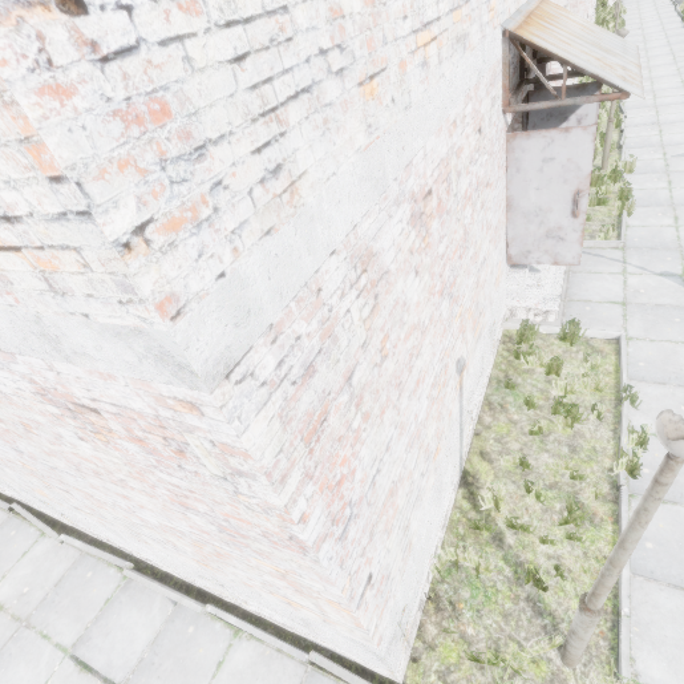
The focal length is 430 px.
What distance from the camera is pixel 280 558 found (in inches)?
111

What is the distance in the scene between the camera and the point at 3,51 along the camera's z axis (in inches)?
38.5

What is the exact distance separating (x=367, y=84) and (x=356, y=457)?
223 centimetres

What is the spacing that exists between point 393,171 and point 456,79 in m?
1.70

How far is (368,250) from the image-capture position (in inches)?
103

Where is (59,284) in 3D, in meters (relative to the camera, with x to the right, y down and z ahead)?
(-0.97, -0.20, 1.53)

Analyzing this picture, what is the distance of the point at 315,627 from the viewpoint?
409 centimetres

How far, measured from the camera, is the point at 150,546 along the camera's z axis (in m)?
4.93

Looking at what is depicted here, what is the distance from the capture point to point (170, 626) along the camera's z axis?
5376 mm

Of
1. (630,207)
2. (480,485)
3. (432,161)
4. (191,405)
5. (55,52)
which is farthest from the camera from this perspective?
(630,207)

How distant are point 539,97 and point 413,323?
659 cm

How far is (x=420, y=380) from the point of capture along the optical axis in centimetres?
378

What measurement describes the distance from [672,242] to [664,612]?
7.58 metres

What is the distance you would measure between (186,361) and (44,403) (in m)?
1.71

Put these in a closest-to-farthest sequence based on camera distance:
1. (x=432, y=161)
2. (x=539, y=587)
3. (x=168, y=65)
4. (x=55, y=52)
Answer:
(x=55, y=52), (x=168, y=65), (x=432, y=161), (x=539, y=587)

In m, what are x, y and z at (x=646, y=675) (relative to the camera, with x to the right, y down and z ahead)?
(2.88, 3.15, 3.80)

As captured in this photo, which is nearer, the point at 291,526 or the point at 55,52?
the point at 55,52

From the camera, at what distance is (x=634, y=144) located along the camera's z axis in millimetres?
12696

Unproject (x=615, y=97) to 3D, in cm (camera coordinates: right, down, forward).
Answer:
(338, -301, 506)

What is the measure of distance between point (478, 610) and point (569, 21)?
834 centimetres

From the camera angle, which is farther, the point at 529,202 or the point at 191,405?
the point at 529,202

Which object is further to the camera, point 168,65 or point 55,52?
point 168,65

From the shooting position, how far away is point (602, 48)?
5.91 metres
